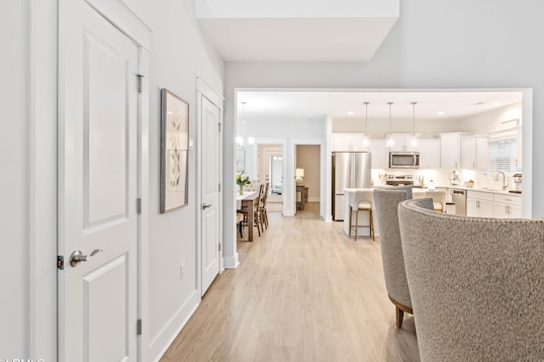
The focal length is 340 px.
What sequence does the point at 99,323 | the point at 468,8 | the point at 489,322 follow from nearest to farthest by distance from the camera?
the point at 489,322, the point at 99,323, the point at 468,8

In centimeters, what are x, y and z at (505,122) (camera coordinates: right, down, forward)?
(480, -120, 665)

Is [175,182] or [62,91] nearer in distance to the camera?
[62,91]

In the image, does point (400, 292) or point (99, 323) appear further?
point (400, 292)

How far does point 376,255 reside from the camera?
4.87m

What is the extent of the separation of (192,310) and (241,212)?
3.16 m

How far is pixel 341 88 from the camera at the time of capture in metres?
3.98

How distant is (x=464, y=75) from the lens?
3.73 metres

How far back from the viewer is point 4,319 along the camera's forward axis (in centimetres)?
116

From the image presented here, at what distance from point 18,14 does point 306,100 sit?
558 cm

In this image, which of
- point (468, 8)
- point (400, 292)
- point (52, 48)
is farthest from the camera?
point (468, 8)

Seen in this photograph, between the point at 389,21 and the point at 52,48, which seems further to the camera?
the point at 389,21

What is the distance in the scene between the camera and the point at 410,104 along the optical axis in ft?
22.1

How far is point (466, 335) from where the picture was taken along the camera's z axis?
1112 mm

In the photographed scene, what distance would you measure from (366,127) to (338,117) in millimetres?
798

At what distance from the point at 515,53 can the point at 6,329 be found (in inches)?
191

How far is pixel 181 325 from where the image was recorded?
9.01 feet

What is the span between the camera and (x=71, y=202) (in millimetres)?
1421

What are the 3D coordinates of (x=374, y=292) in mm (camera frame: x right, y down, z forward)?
(1051, 1136, 3433)

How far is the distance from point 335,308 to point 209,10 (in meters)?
2.89

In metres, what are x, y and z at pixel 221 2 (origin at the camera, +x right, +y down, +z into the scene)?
(-0.44, -1.58, 2.95)

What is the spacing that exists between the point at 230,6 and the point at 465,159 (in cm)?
709

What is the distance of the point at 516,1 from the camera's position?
142 inches
